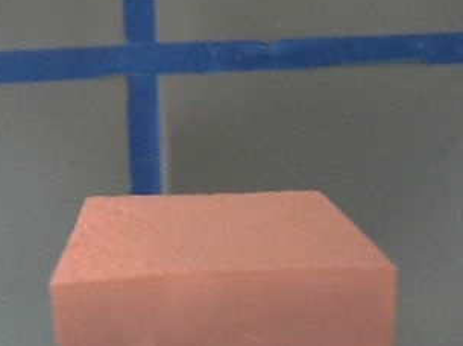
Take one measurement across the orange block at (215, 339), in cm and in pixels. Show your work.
Actual size ~ 6.0 cm
Endpoints: (58, 339), (390, 339)
Size in pixels = 390 - 58 = 332 px
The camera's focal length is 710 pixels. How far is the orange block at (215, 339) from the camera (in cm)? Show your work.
Depth = focal length * actual size / size in pixels = 710 * 6.0 / 332 = 12.8 cm
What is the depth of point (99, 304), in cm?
12.6
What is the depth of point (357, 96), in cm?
22.3
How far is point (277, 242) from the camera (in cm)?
14.2
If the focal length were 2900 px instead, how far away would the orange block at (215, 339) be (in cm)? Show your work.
Depth = focal length * actual size / size in pixels = 2900 * 6.0 / 332 = 52.4 cm
